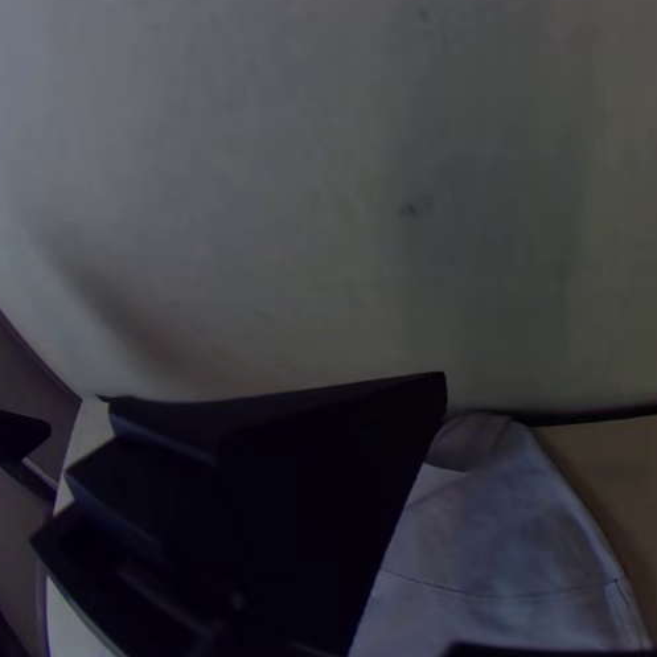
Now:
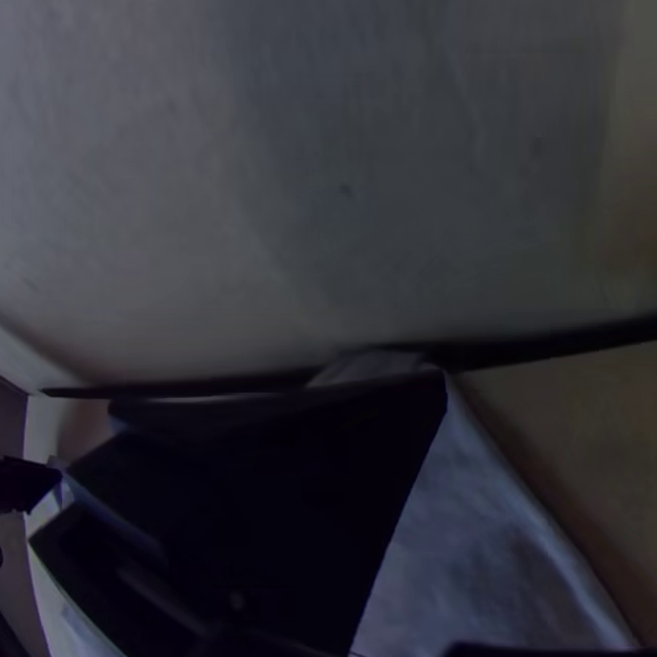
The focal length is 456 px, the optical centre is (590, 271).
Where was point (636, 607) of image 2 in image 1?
[626, 553]
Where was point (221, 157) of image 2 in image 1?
[451, 309]
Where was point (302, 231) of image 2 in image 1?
[477, 346]
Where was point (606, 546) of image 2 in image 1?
[612, 519]
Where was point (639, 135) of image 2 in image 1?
[640, 323]
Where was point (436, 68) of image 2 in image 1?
[565, 297]
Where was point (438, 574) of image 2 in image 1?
[515, 535]
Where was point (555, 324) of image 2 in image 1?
[593, 404]
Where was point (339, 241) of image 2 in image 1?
[495, 352]
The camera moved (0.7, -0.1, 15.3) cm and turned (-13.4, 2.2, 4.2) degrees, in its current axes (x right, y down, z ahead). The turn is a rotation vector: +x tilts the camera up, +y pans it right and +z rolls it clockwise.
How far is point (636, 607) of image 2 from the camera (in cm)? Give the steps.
Match in image 1: (626, 553)
Lens distortion: too large to triangulate
Depth by eye: about 12.0 cm
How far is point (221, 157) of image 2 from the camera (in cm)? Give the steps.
Match in image 1: (451, 309)
Lens distortion: too large to triangulate
Depth by eye: about 8.4 cm
